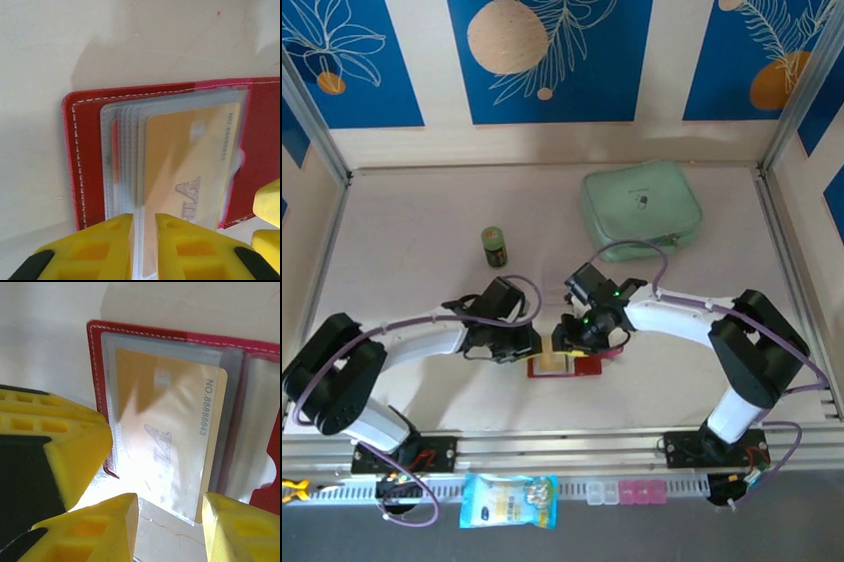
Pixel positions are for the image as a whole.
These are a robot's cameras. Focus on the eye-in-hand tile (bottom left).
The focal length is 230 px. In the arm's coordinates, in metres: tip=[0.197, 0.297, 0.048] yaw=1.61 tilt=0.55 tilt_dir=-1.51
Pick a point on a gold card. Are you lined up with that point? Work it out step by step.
Gold card: at (157, 428)
Going straight down, the gripper lands at: (195, 472)
Error right in the picture ≈ -0.022 m
Error up in the picture ≈ 0.018 m
Picture right, in the arm's axes = (cos(yaw), sin(yaw)) = (cos(1.61), sin(1.61)) = (-0.039, 0.999)
Picture up, in the arm's axes = (-sin(yaw), cos(yaw)) = (-0.999, -0.039)
Move = error right * picture right + error up * picture up = -0.022 * (-0.039, 0.999) + 0.018 * (-0.999, -0.039) = (-0.017, -0.023) m
Goal = tip + move = (0.197, 0.297) + (-0.017, -0.023) = (0.180, 0.274) m
Distance to move = sqrt((-0.017)^2 + (-0.023)^2) = 0.029 m
Lined up (within 0.02 m)? 0.029 >= 0.02, so no
